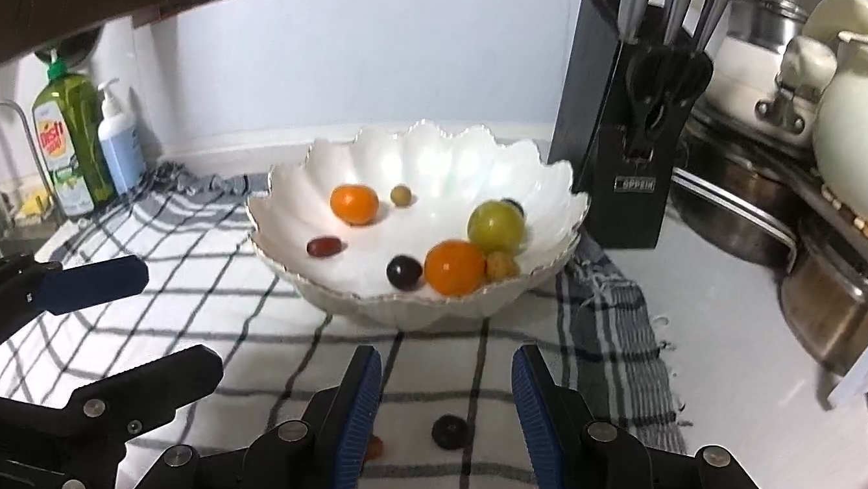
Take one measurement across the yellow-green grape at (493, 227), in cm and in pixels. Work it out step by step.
Physical span ≈ 4.7 cm
Edge pixels: (467, 227), (524, 227)
Apparent span = 524 - 467 = 57 px
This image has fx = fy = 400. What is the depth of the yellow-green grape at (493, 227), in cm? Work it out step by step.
Depth = focal length · physical span / apparent span = 400 · 4.7 / 57 = 33.0 cm
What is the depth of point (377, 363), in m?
0.118
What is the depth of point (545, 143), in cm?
48.6
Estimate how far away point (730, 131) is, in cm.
30.9
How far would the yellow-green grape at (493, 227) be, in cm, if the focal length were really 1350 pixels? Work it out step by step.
Depth = focal length · physical span / apparent span = 1350 · 4.7 / 57 = 111.3 cm
